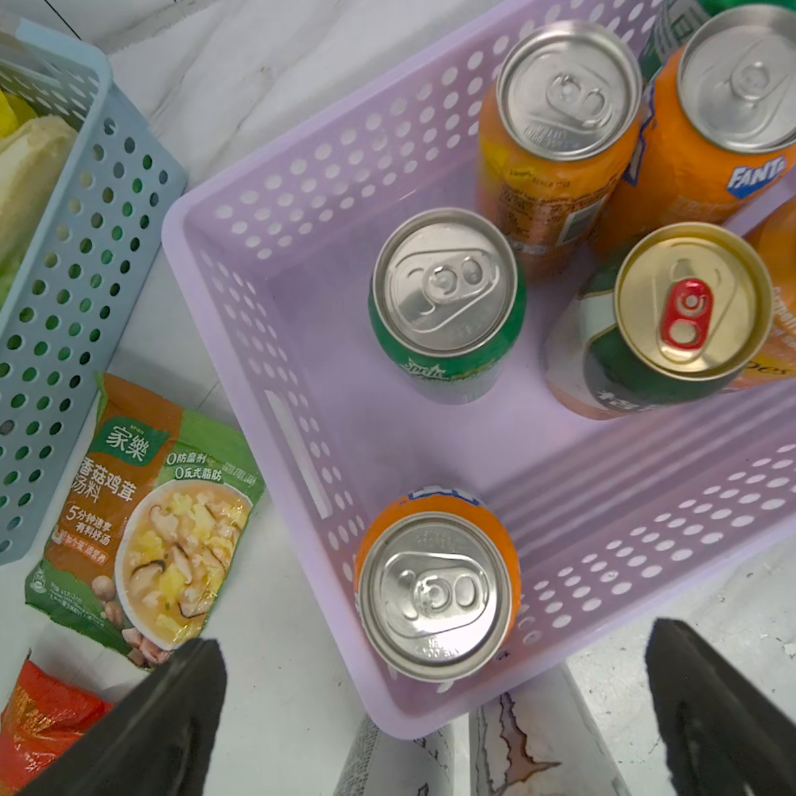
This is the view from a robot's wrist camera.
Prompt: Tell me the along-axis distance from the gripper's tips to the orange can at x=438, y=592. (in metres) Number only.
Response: 0.050

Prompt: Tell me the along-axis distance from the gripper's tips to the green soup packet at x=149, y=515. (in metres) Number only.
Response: 0.156

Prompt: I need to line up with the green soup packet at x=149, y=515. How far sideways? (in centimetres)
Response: left 16.3

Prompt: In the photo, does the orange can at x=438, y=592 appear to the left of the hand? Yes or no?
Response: No.

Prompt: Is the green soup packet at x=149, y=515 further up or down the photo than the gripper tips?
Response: Up.

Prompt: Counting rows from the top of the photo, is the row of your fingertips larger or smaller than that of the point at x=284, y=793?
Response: Smaller.

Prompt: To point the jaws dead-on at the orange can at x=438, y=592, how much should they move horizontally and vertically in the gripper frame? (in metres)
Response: right 0.010, down 0.040

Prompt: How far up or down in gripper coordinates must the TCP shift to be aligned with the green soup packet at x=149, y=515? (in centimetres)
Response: down 9.9

